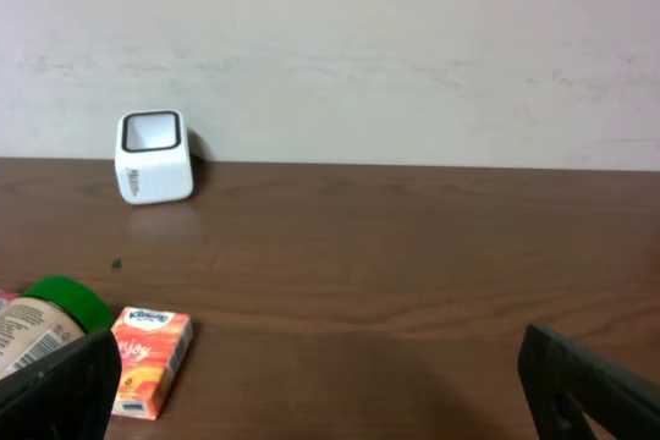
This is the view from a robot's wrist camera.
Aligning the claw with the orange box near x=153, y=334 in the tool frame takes 11.5 centimeters to the left and 11.9 centimeters down.
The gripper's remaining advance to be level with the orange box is 14.7 centimeters.
